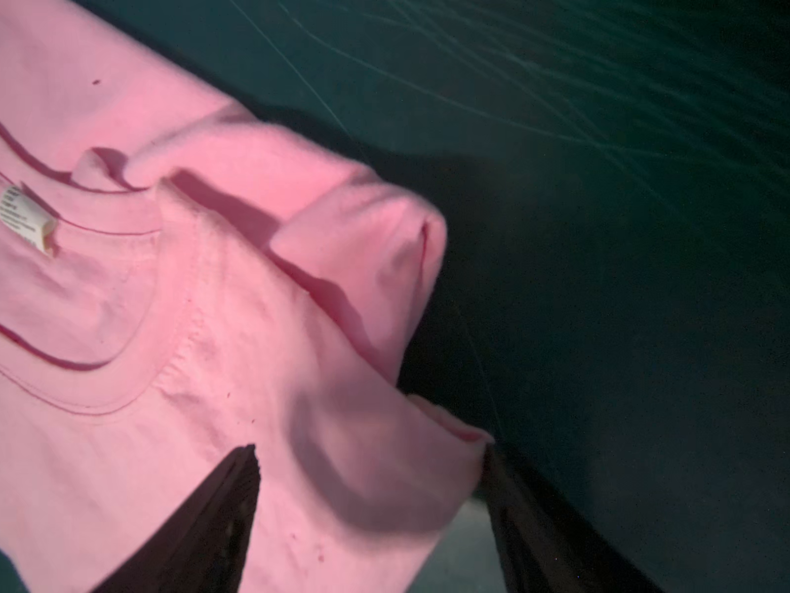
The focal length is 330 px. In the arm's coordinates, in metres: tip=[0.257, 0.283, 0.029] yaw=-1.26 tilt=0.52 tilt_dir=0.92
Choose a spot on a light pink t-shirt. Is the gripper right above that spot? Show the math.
Light pink t-shirt: pixel (211, 319)
Where the gripper would land: (369, 467)
Offset right in the picture ≈ -0.061 m
Offset up in the picture ≈ 0.039 m
Picture right, in the arm's axes = (cos(yaw), sin(yaw)) = (cos(-1.26), sin(-1.26)) = (0.306, -0.952)
Picture up, in the arm's axes = (-sin(yaw), cos(yaw)) = (0.952, 0.306)
Move = offset right × picture right + offset up × picture up = -0.061 × (0.306, -0.952) + 0.039 × (0.952, 0.306) = (0.018, 0.070) m
New position = tip + move = (0.257, 0.283) + (0.018, 0.070) = (0.275, 0.353) m
Length of the move = √(0.018² + 0.070²) = 0.072 m
Lined up (within 0.02 m)? 0.072 ≥ 0.02, so no
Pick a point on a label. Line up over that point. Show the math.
Label: pixel (19, 211)
Where the gripper would land: (369, 467)
Offset right in the picture ≈ -0.167 m
Offset up in the picture ≈ 0.081 m
Picture right, in the arm's axes = (cos(yaw), sin(yaw)) = (cos(-1.26), sin(-1.26)) = (0.306, -0.952)
Picture up, in the arm's axes = (-sin(yaw), cos(yaw)) = (0.952, 0.306)
Move = offset right × picture right + offset up × picture up = -0.167 × (0.306, -0.952) + 0.081 × (0.952, 0.306) = (0.026, 0.184) m
New position = tip + move = (0.257, 0.283) + (0.026, 0.184) = (0.283, 0.467) m
Length of the move = √(0.026² + 0.184²) = 0.186 m
Lined up already (within 0.02 m)? 0.186 ≥ 0.02, so no
